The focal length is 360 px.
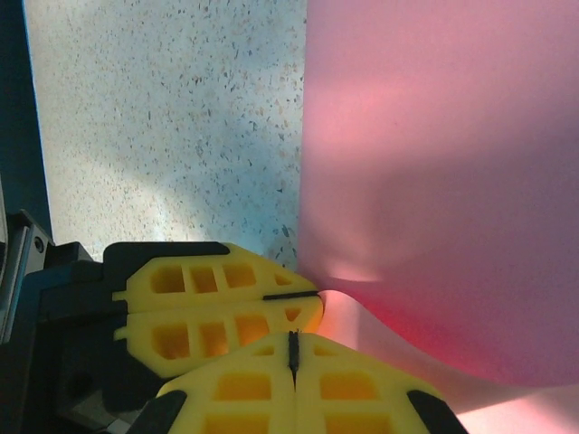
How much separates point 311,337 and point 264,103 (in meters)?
0.09

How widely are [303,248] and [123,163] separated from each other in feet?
0.64

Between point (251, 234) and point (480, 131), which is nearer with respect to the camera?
point (480, 131)

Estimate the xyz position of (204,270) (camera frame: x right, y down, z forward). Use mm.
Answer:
(-28, 17, 117)

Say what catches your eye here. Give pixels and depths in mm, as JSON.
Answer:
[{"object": "raised paper", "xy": [434, 163], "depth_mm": 93}]

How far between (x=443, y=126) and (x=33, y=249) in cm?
13.5

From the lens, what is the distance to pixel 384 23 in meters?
0.10

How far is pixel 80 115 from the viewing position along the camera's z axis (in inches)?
13.29

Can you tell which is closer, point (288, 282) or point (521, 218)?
point (521, 218)

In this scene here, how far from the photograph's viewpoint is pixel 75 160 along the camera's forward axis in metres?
0.38

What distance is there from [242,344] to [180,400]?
5.1 centimetres

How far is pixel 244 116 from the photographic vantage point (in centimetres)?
14.9

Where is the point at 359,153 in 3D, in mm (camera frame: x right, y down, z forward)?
(21, -21, 110)

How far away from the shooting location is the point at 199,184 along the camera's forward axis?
186 millimetres

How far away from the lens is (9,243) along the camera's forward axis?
4.56 inches

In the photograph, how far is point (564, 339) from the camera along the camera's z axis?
0.253 feet

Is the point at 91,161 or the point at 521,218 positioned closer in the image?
the point at 521,218

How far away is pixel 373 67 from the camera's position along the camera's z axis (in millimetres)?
102
